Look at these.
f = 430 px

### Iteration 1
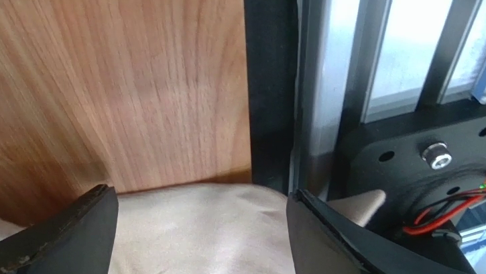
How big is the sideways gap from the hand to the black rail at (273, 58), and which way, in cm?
right 2.4 cm

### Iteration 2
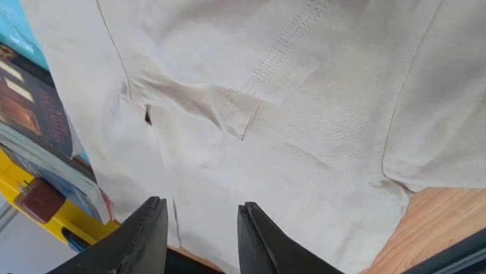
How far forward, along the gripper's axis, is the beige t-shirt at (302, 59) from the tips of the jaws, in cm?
7.7 cm
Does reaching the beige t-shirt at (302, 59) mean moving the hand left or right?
right
